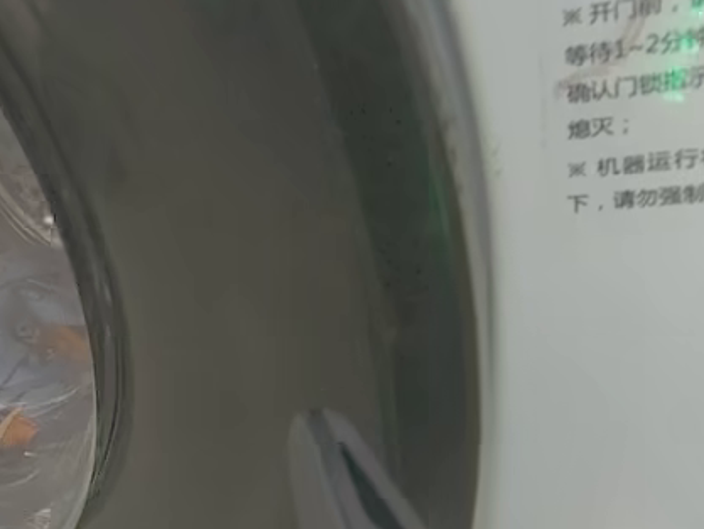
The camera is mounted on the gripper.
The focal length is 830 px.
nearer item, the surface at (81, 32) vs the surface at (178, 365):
The surface at (81, 32)
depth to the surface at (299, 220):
159 mm
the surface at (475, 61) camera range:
170 mm
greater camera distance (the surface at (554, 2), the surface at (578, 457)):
The surface at (578, 457)
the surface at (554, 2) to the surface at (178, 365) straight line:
97 mm
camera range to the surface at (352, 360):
169 mm
